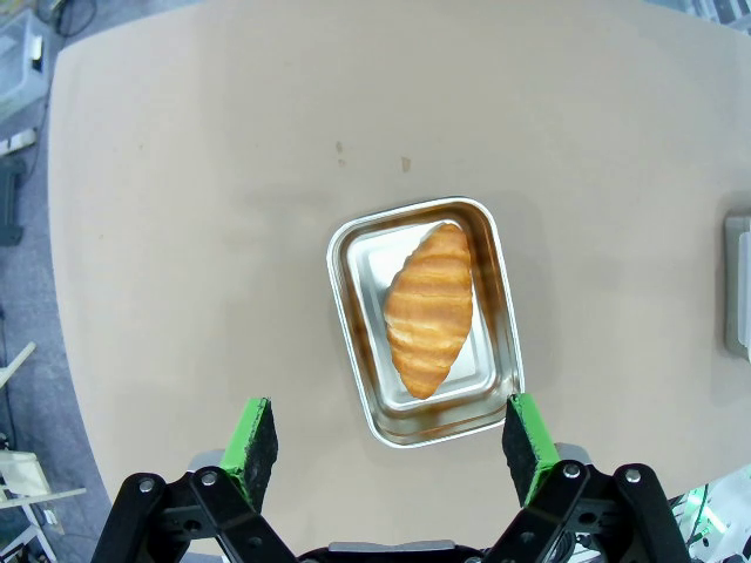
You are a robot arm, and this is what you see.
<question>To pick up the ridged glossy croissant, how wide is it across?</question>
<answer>0.070 metres</answer>
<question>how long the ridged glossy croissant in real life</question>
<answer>0.135 metres</answer>
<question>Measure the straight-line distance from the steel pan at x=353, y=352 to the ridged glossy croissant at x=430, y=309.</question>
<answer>0.073 metres</answer>
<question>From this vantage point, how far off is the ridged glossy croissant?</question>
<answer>0.320 metres</answer>
